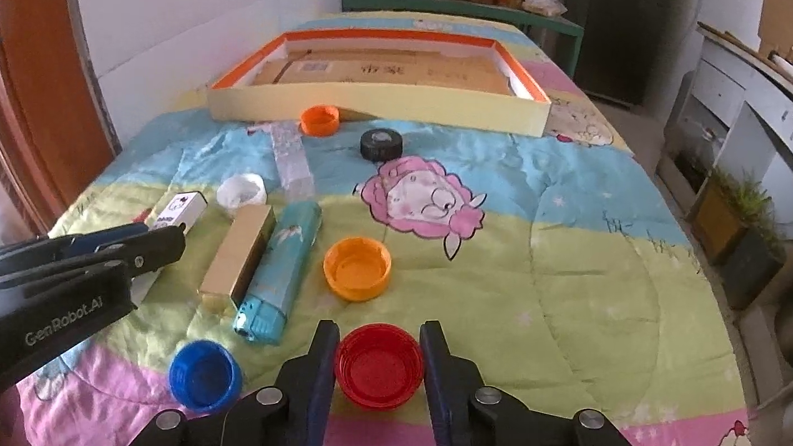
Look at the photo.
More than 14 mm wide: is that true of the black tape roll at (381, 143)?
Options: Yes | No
Yes
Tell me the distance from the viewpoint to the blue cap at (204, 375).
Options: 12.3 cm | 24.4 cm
12.3 cm
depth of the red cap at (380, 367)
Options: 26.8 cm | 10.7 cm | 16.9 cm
10.7 cm
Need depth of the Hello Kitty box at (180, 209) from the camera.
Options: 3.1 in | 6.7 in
6.7 in
